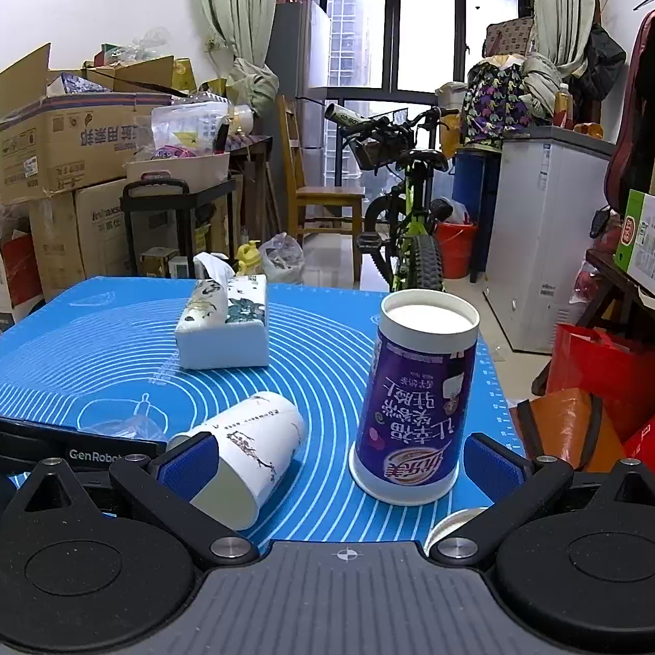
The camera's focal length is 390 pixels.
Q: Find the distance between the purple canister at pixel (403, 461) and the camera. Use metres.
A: Maybe 0.225 metres.
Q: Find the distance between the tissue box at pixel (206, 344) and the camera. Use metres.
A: Maybe 0.355 metres.
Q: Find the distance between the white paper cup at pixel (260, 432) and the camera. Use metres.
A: Maybe 0.221 metres.
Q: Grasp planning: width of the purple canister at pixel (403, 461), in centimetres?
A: About 6.0 centimetres.
